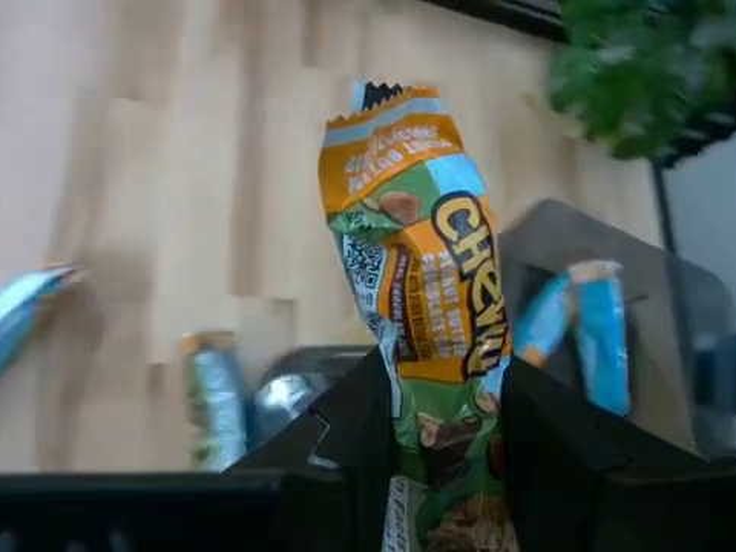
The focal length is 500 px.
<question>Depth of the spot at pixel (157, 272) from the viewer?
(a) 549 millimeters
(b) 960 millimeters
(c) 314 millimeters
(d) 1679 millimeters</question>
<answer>c</answer>
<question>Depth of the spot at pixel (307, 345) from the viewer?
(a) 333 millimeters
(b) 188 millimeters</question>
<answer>a</answer>
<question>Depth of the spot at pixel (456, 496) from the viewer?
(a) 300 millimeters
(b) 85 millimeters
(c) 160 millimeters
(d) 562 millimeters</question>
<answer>b</answer>
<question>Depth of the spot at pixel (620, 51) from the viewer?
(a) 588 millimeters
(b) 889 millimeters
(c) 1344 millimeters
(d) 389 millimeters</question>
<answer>d</answer>
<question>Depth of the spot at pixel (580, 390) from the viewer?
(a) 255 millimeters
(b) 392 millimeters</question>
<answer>b</answer>
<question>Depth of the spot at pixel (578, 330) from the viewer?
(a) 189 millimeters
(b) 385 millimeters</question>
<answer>b</answer>
